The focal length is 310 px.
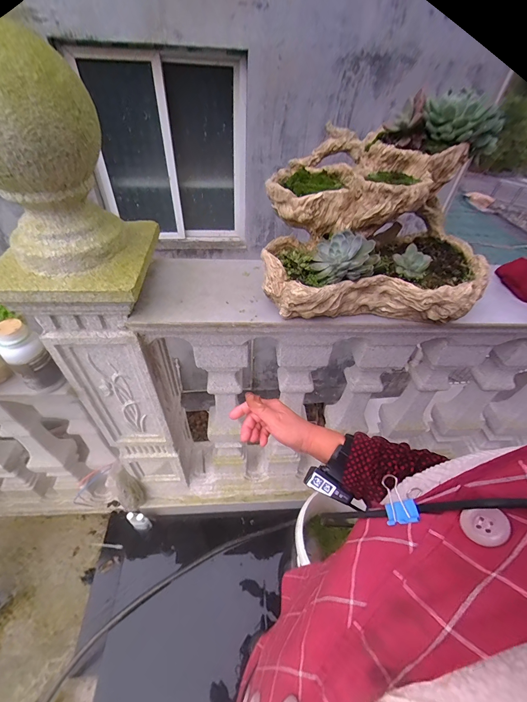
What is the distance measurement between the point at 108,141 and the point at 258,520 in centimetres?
232.7

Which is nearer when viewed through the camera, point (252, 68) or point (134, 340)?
point (134, 340)

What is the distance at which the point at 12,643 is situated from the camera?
107.5 cm

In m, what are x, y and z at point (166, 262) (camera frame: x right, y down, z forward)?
(-0.218, -0.198, 0.704)

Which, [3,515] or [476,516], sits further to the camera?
[3,515]

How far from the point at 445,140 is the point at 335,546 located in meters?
1.205

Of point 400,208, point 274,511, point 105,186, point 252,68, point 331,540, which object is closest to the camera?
point 400,208

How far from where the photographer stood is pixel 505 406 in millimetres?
1118

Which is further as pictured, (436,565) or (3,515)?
(3,515)

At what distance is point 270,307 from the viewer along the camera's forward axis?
2.090 feet

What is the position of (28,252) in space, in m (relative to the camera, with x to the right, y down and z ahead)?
(-0.371, -0.156, 0.495)

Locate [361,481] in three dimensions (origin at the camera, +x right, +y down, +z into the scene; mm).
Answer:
(135, 181, 434)

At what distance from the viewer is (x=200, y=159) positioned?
2.209 meters

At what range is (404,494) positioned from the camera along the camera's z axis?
0.767 ft

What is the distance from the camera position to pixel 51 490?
1.317 metres

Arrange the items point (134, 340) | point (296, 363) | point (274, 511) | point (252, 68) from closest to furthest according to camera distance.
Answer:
point (134, 340), point (296, 363), point (274, 511), point (252, 68)

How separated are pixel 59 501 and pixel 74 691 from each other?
24.31 inches

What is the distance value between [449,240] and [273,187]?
41.1cm

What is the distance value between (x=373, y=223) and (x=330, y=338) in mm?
247

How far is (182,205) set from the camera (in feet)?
7.889

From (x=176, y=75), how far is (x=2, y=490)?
7.502ft

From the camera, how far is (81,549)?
1.276 metres

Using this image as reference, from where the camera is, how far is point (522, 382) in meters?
1.019
